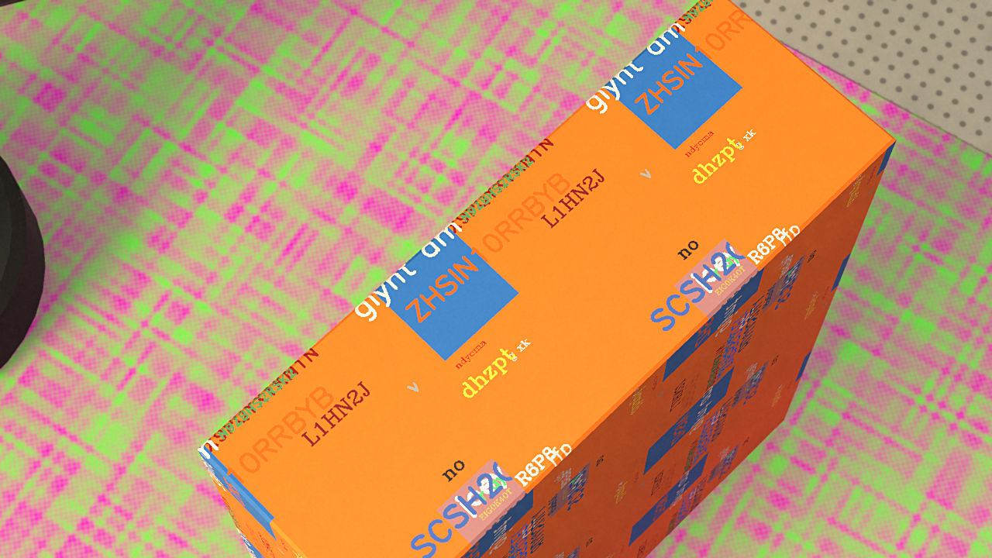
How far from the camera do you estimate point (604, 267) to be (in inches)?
17.36

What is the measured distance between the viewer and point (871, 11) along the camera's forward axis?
154.2 cm

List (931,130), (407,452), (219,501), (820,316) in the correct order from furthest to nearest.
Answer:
(931,130) → (219,501) → (820,316) → (407,452)

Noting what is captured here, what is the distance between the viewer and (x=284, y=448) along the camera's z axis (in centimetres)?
42.5

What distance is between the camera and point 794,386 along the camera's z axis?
1.997 feet

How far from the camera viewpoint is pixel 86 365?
0.66 m

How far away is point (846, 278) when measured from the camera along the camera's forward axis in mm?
664

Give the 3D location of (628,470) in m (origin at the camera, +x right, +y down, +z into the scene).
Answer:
(0.033, 0.048, 0.493)

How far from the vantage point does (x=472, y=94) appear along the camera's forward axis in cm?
69.3

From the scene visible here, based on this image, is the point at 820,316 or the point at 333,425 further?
the point at 820,316

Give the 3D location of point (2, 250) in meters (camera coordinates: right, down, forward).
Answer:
(-0.161, -0.009, 0.633)

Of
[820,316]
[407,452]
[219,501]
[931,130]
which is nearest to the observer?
[407,452]

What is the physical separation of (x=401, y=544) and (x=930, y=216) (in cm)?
31.8

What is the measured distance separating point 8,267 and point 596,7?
0.23m

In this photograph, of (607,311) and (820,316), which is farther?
(820,316)

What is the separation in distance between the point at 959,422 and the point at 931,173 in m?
0.09

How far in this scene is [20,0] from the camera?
2.316ft

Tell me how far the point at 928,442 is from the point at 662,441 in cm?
17.3

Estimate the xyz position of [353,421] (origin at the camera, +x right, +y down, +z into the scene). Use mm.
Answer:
(-31, 31, 428)

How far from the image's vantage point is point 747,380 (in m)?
0.53

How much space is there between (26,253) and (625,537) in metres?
0.22

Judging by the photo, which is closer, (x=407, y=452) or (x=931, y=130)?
(x=407, y=452)

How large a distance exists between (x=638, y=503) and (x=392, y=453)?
0.13 metres
